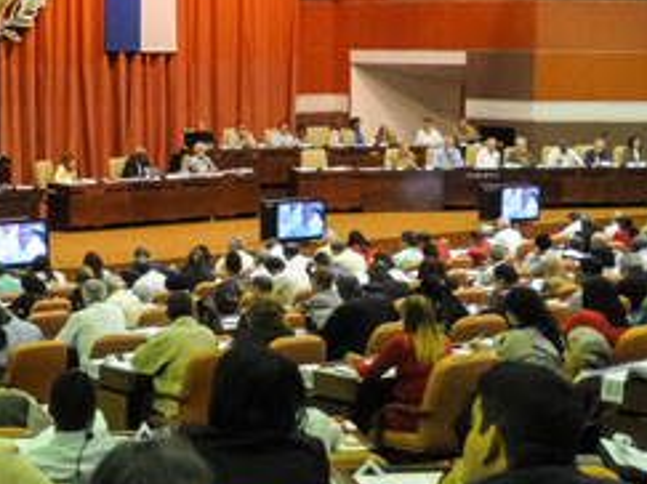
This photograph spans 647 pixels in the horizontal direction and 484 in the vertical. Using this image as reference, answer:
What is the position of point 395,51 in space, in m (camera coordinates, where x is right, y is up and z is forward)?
(1.08, 2.85, 21.68)

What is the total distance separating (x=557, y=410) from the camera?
2.74 metres

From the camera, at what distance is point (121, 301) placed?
341 inches

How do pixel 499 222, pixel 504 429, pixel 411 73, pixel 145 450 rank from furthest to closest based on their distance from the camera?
pixel 411 73
pixel 499 222
pixel 504 429
pixel 145 450

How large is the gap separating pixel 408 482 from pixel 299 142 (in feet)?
48.8

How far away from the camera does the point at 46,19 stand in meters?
18.4

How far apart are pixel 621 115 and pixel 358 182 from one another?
4820 millimetres

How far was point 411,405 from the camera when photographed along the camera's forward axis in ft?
21.8

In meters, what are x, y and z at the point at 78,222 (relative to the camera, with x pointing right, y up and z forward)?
(-2.69, 0.22, 15.98)

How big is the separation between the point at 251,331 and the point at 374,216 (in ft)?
35.1

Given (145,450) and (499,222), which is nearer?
(145,450)

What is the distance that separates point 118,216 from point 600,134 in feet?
24.7

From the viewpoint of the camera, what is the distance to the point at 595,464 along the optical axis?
14.7 ft

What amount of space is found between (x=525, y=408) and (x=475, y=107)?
733 inches

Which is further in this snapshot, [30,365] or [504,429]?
[30,365]

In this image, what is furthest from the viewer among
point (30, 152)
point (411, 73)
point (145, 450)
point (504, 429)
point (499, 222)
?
point (411, 73)

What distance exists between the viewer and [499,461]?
3.02 metres

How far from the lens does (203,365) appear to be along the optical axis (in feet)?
21.1

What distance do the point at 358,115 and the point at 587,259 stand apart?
13.2m

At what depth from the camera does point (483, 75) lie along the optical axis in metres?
20.9

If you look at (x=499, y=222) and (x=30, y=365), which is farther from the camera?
(x=499, y=222)

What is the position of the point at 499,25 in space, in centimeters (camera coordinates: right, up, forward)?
(248, 306, 2044)

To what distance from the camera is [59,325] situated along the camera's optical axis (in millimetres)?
8910
